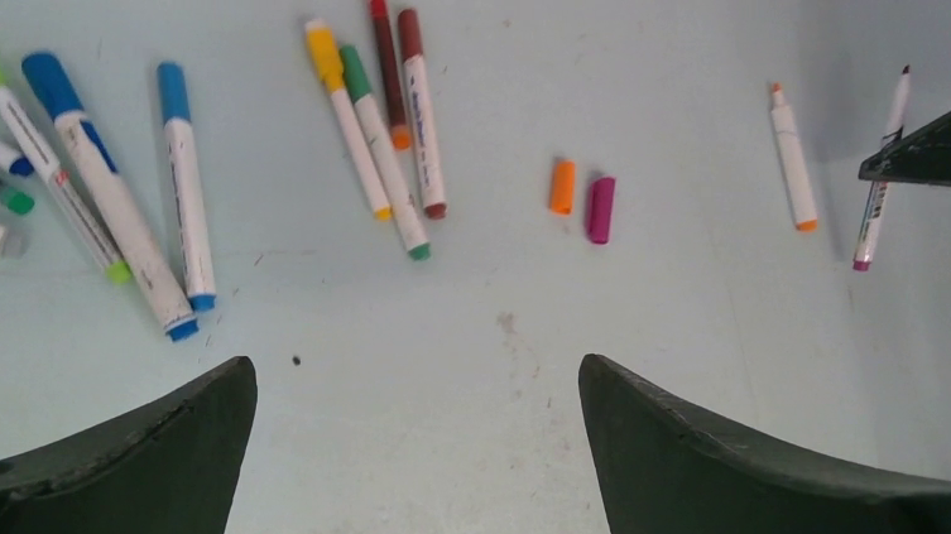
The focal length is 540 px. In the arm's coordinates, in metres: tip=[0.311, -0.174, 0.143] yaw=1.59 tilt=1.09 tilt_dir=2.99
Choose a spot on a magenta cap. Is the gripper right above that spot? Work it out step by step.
Magenta cap: pixel (603, 188)
Going straight down, the gripper lands at: (340, 385)
Gap right in the picture ≈ 0.154 m
Gap up in the picture ≈ 0.119 m
Picture right, in the arm's axes = (cos(yaw), sin(yaw)) = (cos(1.59), sin(1.59)) = (-0.019, 1.000)
Picture up, in the arm's axes = (-sin(yaw), cos(yaw)) = (-1.000, -0.019)
Move = gap right × picture right + gap up × picture up = 0.154 × (-0.019, 1.000) + 0.119 × (-1.000, -0.019) = (-0.122, 0.152) m
Target = tip + move = (0.311, -0.174) + (-0.122, 0.152) = (0.189, -0.022) m
Distance to move = √((-0.122)² + 0.152²) = 0.195 m
Lined up (within 0.02 m)? 0.195 ≥ 0.02, so no
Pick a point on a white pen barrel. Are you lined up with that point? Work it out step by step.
White pen barrel: pixel (179, 129)
Going straight down, the gripper lands at: (340, 385)
Gap right in the picture ≈ -0.083 m
Gap up in the picture ≈ 0.120 m
Picture right, in the arm's axes = (cos(yaw), sin(yaw)) = (cos(1.59), sin(1.59)) = (-0.019, 1.000)
Picture up, in the arm's axes = (-sin(yaw), cos(yaw)) = (-1.000, -0.019)
Move = gap right × picture right + gap up × picture up = -0.083 × (-0.019, 1.000) + 0.120 × (-1.000, -0.019) = (-0.118, -0.085) m
Target = tip + move = (0.311, -0.174) + (-0.118, -0.085) = (0.193, -0.259) m
Distance to move = √((-0.118)² + (-0.085)²) = 0.145 m
Lined up (within 0.02 m)? 0.145 ≥ 0.02, so no
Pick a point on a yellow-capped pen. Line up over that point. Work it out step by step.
Yellow-capped pen: pixel (317, 30)
Going straight down, the gripper lands at: (340, 385)
Gap right in the picture ≈ -0.020 m
Gap up in the picture ≈ 0.184 m
Picture right, in the arm's axes = (cos(yaw), sin(yaw)) = (cos(1.59), sin(1.59)) = (-0.019, 1.000)
Picture up, in the arm's axes = (-sin(yaw), cos(yaw)) = (-1.000, -0.019)
Move = gap right × picture right + gap up × picture up = -0.020 × (-0.019, 1.000) + 0.184 × (-1.000, -0.019) = (-0.184, -0.023) m
Target = tip + move = (0.311, -0.174) + (-0.184, -0.023) = (0.127, -0.197) m
Distance to move = √((-0.184)² + (-0.023)²) = 0.185 m
Already lined up (within 0.02 m)? 0.185 ≥ 0.02, so no
